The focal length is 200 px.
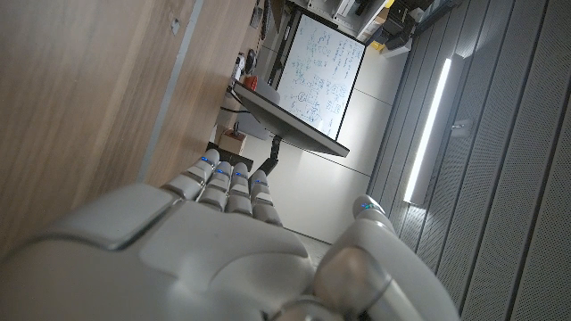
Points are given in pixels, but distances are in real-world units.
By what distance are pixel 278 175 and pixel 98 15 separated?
2.227m

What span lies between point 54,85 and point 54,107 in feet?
0.043

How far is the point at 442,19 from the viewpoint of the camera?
6.824 ft

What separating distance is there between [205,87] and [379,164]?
2387 millimetres

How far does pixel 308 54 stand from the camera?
2070mm

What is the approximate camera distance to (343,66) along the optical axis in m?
2.121

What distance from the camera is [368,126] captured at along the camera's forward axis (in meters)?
2.414

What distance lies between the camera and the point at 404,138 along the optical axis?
6.819 feet

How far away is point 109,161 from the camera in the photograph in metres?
0.185

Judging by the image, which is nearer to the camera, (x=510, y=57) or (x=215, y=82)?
(x=215, y=82)

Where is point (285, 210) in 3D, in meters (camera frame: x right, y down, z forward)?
(0.041, 0.508, 2.378)

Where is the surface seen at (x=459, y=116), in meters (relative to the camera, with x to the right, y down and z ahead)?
(1.411, -0.360, 1.572)

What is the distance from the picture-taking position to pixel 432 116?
1666mm

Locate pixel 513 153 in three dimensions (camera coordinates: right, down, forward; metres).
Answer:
(1.373, -0.063, 1.172)

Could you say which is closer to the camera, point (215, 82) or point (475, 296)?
point (215, 82)

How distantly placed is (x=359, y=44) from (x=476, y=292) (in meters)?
2.152

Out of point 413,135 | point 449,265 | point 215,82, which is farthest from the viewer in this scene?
point 413,135

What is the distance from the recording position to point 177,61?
24.1 centimetres

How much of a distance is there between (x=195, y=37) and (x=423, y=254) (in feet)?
6.236

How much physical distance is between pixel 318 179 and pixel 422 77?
1493mm

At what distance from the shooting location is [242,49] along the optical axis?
837 mm

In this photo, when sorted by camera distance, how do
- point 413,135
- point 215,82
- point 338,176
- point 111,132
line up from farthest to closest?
1. point 338,176
2. point 413,135
3. point 215,82
4. point 111,132

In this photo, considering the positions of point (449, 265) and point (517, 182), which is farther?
point (449, 265)
